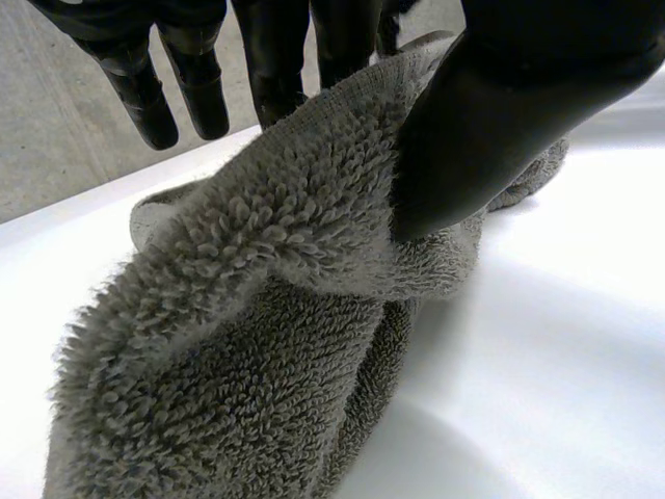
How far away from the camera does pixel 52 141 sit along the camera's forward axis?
60.1 centimetres

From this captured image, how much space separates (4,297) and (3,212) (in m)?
0.286

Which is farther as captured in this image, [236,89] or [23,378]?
[236,89]

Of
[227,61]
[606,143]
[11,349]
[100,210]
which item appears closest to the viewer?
[11,349]

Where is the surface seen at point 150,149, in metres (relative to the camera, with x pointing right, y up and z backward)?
(-0.314, 0.178, -0.695)

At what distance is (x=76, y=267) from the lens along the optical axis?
0.402 metres

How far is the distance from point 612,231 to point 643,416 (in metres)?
0.148

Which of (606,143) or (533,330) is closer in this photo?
(533,330)

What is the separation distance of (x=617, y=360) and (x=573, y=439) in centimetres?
5.3

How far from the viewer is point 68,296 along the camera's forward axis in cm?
35.7

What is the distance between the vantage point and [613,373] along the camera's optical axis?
0.192 m

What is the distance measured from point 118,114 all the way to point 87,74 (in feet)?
0.223

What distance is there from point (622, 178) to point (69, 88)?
27.92 inches

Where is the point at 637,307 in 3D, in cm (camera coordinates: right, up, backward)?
(16.6, -3.0, -22.1)

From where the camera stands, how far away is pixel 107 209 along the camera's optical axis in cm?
54.0

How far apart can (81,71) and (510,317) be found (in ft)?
2.238

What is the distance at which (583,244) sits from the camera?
10.66 inches

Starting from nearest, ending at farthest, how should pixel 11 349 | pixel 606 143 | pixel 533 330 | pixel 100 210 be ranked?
1. pixel 533 330
2. pixel 11 349
3. pixel 606 143
4. pixel 100 210

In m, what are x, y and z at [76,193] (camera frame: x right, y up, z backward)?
(-0.403, 0.093, -0.633)

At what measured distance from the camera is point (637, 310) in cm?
21.9

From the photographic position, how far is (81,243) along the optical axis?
45.1 centimetres

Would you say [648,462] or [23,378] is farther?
[23,378]

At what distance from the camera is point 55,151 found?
1.988 feet
